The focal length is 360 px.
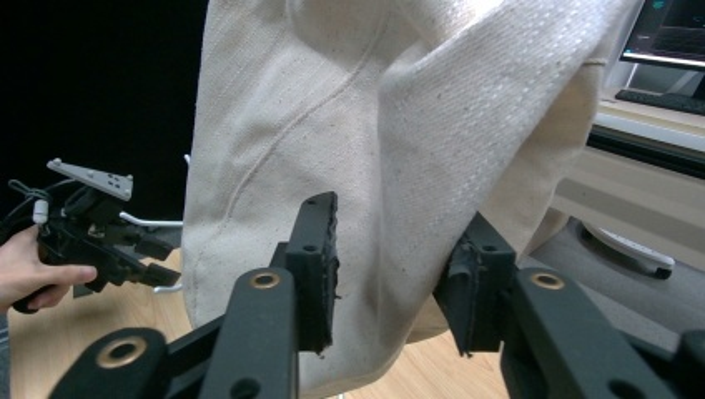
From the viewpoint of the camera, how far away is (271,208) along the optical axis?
0.532 feet

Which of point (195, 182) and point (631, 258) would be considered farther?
point (631, 258)

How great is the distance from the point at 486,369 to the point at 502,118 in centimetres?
41.1

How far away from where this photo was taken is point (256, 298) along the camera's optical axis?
0.07 meters

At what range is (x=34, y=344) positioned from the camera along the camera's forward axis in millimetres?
398

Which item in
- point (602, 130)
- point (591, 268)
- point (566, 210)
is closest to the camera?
point (602, 130)

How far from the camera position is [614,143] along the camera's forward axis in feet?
3.33

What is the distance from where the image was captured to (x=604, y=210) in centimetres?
131.1

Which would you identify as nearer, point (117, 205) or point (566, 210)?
point (117, 205)

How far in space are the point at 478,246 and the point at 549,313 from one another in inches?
0.81

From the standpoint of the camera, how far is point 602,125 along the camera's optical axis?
3.921 feet

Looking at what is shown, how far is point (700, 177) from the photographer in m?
0.86

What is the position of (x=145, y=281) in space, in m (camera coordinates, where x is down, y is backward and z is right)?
(0.091, -0.395, -0.227)

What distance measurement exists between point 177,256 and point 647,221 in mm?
1442

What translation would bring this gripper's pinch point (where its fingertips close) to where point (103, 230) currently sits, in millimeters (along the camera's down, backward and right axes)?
(28, -280, -280)

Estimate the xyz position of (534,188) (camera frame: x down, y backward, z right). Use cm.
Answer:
(-0.4, -13.9, 7.0)

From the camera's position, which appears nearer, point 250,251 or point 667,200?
point 250,251

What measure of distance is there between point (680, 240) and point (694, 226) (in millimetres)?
58

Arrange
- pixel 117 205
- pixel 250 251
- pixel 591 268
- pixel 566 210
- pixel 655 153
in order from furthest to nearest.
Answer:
pixel 591 268, pixel 566 210, pixel 655 153, pixel 117 205, pixel 250 251

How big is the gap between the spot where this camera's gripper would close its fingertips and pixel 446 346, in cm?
37.9

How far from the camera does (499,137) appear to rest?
82mm

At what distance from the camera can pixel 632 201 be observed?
124.1cm

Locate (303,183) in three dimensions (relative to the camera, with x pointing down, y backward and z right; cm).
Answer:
(-0.7, -15.5, -2.1)

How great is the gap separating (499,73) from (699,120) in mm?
1542

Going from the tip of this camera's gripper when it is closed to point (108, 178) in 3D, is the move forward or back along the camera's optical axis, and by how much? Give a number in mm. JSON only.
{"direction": "forward", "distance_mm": 265}

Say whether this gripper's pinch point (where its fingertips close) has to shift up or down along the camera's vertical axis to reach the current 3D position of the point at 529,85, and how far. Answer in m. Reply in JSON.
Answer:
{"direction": "up", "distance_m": 0.032}
